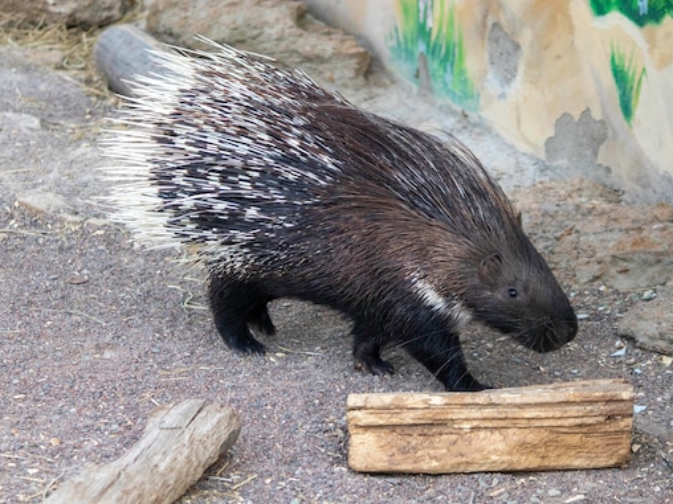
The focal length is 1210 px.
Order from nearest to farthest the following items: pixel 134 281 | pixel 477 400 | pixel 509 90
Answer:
pixel 477 400, pixel 134 281, pixel 509 90

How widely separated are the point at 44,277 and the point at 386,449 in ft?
6.03

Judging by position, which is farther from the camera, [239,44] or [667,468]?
[239,44]

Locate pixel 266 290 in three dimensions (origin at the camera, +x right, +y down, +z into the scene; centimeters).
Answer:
(-22, 12, 386)

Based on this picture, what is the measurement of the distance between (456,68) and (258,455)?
301 centimetres

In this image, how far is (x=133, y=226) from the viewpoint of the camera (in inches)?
153

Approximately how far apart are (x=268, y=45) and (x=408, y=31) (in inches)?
29.6

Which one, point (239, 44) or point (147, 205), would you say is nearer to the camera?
point (147, 205)

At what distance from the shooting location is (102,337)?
13.1ft

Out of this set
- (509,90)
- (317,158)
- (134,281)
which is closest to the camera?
(317,158)

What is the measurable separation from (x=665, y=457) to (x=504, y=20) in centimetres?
265

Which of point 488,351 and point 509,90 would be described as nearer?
point 488,351

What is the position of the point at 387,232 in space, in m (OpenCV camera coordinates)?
(0.15, -0.06, 3.60)

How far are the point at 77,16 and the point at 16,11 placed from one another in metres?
0.37

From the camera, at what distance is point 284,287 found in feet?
12.4

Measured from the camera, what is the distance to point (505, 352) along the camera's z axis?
407 cm

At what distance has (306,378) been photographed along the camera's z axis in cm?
378

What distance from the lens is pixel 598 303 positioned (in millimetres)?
4288

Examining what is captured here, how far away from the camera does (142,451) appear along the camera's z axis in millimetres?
2892

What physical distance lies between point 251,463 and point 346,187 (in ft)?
2.97

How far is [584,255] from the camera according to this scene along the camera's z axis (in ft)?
14.6

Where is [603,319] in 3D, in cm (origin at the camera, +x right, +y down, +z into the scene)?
(92, 23, 419)

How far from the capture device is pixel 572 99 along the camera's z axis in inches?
199
